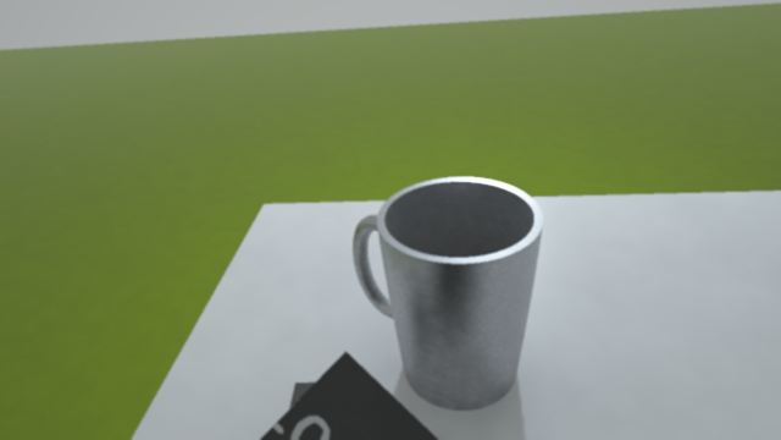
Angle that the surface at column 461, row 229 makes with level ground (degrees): 86 degrees
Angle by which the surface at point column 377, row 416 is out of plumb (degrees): 58 degrees
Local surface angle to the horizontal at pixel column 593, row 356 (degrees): 0 degrees
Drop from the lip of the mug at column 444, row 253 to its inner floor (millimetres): 104 millimeters
